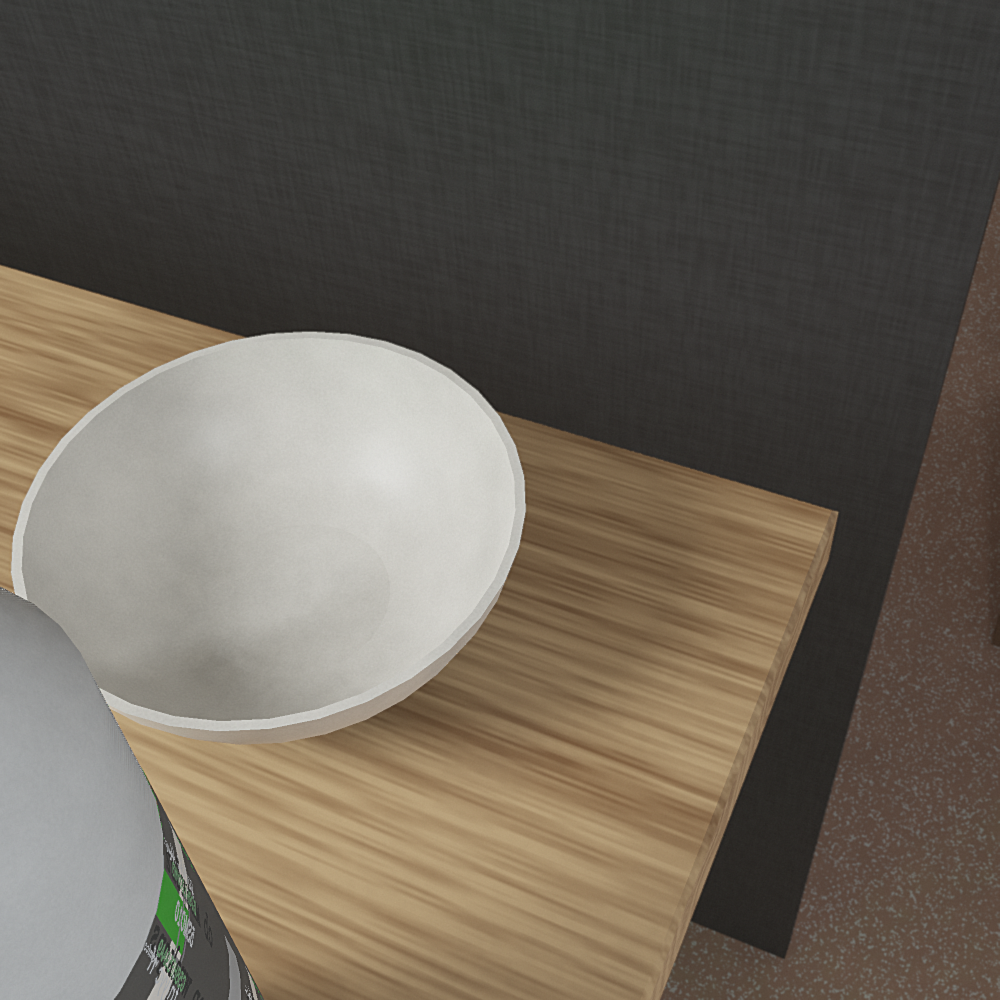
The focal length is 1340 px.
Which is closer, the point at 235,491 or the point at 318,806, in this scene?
the point at 318,806

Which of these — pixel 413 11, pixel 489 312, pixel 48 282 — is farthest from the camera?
pixel 489 312

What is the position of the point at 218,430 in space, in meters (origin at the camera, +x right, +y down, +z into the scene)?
(-0.095, -0.024, 0.455)

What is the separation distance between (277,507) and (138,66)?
434 mm

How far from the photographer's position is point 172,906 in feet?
0.726

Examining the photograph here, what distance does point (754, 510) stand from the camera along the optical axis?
1.481ft

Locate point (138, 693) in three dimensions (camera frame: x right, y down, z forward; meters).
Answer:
(-0.105, 0.056, 0.391)

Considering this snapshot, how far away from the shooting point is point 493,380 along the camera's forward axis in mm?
850

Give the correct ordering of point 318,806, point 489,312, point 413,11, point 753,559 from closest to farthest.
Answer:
point 318,806 < point 753,559 < point 413,11 < point 489,312

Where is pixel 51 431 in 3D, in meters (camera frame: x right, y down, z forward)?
(-0.165, -0.025, 0.494)

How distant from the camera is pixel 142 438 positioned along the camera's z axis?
44.2 cm

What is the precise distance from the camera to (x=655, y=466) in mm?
467

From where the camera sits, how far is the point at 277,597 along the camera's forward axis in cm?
43.4

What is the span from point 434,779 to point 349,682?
0.041 meters

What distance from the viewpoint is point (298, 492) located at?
459 mm

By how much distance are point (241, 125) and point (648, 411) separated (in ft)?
0.958

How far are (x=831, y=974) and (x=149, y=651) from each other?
3.423ft

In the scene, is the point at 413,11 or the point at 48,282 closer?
the point at 48,282

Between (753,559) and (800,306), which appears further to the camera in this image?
(800,306)

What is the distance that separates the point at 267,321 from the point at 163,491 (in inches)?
18.78

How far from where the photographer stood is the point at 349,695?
0.403 metres

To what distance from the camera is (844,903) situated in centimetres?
132.2

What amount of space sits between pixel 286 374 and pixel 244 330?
49.0cm
